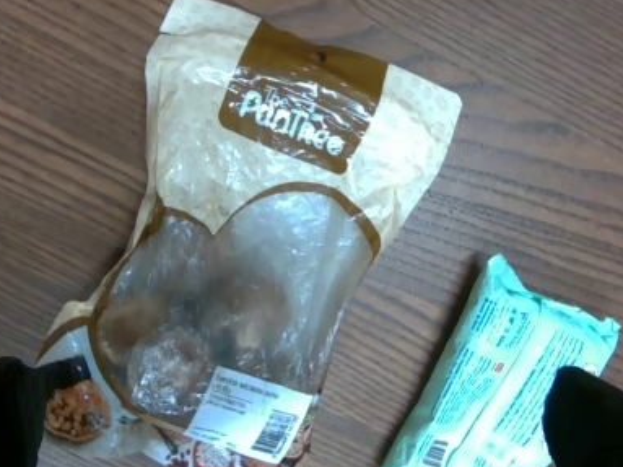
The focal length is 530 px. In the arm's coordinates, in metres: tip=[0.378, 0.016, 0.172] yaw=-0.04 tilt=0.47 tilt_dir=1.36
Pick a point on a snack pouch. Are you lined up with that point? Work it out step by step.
Snack pouch: at (254, 235)
Spot straight below the gripper: (259, 279)
Offset right in the image ≈ -0.003 m
Offset up in the image ≈ 0.020 m
Image right, in the arm's axes = (cos(yaw), sin(yaw)) = (cos(-0.04), sin(-0.04)) = (0.999, -0.040)
Image up, in the arm's axes = (-sin(yaw), cos(yaw)) = (0.040, 0.999)
Move = offset right * image right + offset up * image up = -0.003 * (0.999, -0.040) + 0.020 * (0.040, 0.999) = (-0.002, 0.020) m
Target = tip + move = (0.378, 0.016) + (-0.002, 0.020) = (0.376, 0.036) m
Length of the move = sqrt((-0.002)^2 + 0.020^2) = 0.02010 m
Lined up (within 0.02 m)? 0.02010 >= 0.02, so no
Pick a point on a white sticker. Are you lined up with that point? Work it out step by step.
White sticker: at (254, 422)
Spot straight below the gripper: (259, 279)
Offset right in the image ≈ -0.001 m
Offset up in the image ≈ -0.063 m
Image right, in the arm's axes = (cos(yaw), sin(yaw)) = (cos(-0.04), sin(-0.04)) = (0.999, -0.040)
Image up, in the arm's axes = (-sin(yaw), cos(yaw)) = (0.040, 0.999)
Move = offset right * image right + offset up * image up = -0.001 * (0.999, -0.040) + (-0.063) * (0.040, 0.999) = (-0.004, -0.063) m
Target = tip + move = (0.378, 0.016) + (-0.004, -0.063) = (0.374, -0.047) m
Length of the move = sqrt((-0.004)^2 + (-0.063)^2) = 0.063 m
Lined up (within 0.02 m)? 0.063 >= 0.02, so no
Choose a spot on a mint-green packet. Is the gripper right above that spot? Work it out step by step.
Mint-green packet: at (501, 381)
Spot straight below the gripper: (259, 279)
Offset right in the image ≈ 0.119 m
Offset up in the image ≈ -0.050 m
Image right, in the arm's axes = (cos(yaw), sin(yaw)) = (cos(-0.04), sin(-0.04)) = (0.999, -0.040)
Image up, in the arm's axes = (-sin(yaw), cos(yaw)) = (0.040, 0.999)
Move = offset right * image right + offset up * image up = 0.119 * (0.999, -0.040) + (-0.050) * (0.040, 0.999) = (0.117, -0.055) m
Target = tip + move = (0.378, 0.016) + (0.117, -0.055) = (0.495, -0.039) m
Length of the move = sqrt(0.117^2 + (-0.055)^2) = 0.129 m
Lined up (within 0.02 m)? 0.129 >= 0.02, so no
